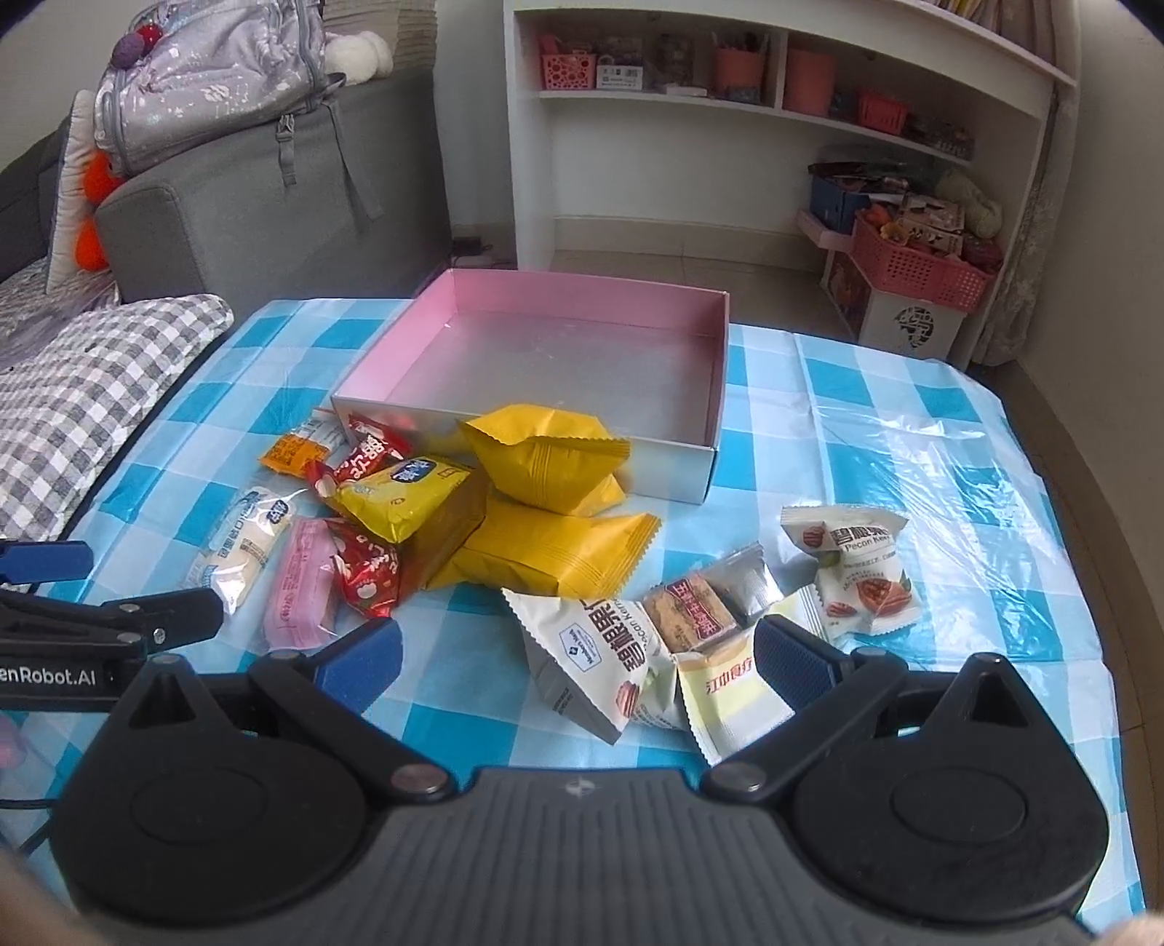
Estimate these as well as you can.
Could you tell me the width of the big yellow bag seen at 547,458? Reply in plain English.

I'd say 62 mm.

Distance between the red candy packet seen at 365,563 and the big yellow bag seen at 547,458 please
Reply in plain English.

Close to 116 mm.

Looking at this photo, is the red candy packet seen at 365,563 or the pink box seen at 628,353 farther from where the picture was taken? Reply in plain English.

It would be the pink box.

